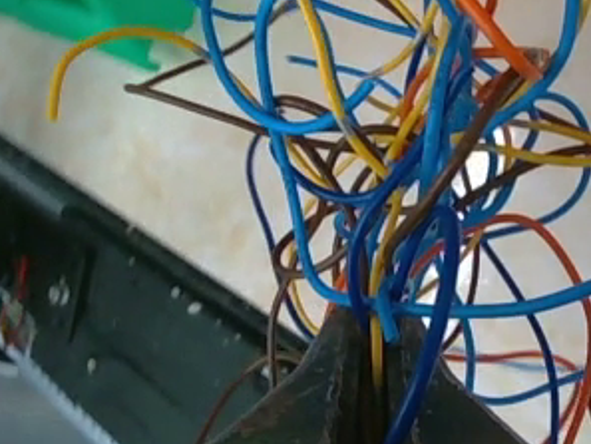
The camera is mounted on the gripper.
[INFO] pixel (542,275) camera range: 303 mm
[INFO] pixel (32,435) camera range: 580 mm
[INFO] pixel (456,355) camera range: 329 mm
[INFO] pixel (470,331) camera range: 322 mm
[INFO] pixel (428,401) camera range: 96 mm
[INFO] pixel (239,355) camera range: 427 mm
